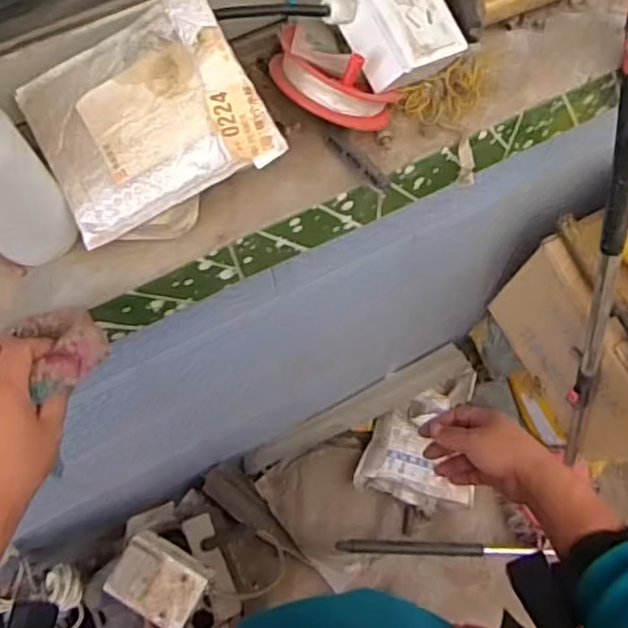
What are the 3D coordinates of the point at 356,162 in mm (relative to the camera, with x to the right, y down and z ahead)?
(37, -131, 539)

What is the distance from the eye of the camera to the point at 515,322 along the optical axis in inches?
44.59

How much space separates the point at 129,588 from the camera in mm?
938

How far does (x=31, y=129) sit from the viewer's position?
20.10 inches

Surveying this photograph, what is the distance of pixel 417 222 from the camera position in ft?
2.647

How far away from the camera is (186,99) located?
1.592 feet

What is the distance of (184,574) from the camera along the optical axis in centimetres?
94.4

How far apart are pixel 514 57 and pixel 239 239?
31.6 centimetres

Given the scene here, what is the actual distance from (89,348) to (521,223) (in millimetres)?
748

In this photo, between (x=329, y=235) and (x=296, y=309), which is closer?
(x=329, y=235)

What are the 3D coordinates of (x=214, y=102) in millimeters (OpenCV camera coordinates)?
(-75, -161, 477)

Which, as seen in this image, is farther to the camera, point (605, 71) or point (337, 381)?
point (337, 381)

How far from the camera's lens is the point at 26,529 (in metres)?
1.061

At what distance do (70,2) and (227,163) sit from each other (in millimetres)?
225

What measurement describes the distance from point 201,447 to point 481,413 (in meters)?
0.739

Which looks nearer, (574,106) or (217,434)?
(574,106)

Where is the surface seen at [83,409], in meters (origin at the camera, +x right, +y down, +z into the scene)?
(-0.298, 0.124, 0.821)

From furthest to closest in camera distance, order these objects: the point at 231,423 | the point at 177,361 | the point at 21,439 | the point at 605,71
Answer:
the point at 231,423, the point at 177,361, the point at 605,71, the point at 21,439

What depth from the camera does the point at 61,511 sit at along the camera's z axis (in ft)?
3.508

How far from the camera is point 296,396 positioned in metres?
1.221

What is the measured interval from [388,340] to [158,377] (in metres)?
0.504

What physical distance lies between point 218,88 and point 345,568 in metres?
1.077

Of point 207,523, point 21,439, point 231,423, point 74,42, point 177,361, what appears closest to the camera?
point 21,439
